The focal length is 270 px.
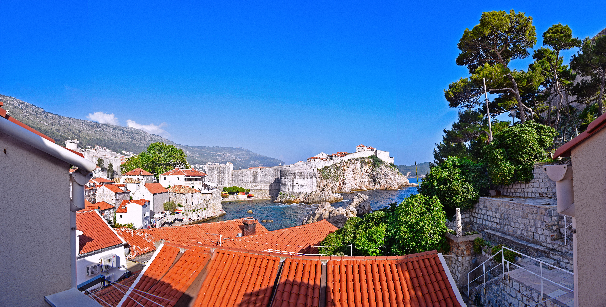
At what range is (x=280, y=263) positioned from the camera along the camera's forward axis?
190 inches

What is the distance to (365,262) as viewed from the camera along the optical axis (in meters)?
4.77

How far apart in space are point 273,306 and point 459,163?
31.1ft

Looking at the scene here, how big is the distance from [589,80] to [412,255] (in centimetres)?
1583

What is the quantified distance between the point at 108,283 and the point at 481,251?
11114mm

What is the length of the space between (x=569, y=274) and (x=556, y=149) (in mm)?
5028

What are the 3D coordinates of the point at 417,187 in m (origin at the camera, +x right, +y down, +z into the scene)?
(4.46, 1.31, 10.55)

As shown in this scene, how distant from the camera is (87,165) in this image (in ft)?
7.93

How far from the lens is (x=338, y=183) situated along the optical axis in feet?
211

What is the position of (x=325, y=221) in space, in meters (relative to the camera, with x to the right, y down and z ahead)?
(1.30, 3.98, 15.80)

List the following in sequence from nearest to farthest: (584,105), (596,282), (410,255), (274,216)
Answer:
(596,282)
(410,255)
(584,105)
(274,216)

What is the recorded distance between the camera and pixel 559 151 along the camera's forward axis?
8.11 ft

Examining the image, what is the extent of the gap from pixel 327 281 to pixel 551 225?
6398 mm

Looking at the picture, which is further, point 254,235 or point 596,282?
point 254,235

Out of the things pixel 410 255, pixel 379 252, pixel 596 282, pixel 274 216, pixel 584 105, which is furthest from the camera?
pixel 274 216

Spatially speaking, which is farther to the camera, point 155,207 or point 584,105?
point 155,207

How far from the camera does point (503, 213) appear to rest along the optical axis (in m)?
8.48

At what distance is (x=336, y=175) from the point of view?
65.1 metres

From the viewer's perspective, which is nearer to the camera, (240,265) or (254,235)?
(240,265)

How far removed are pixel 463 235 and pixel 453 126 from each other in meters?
9.98

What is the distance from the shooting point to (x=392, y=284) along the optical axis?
4.38m

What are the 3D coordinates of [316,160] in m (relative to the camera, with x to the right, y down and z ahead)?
(3.57, 1.78, 72.25)

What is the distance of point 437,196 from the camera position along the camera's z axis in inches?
391
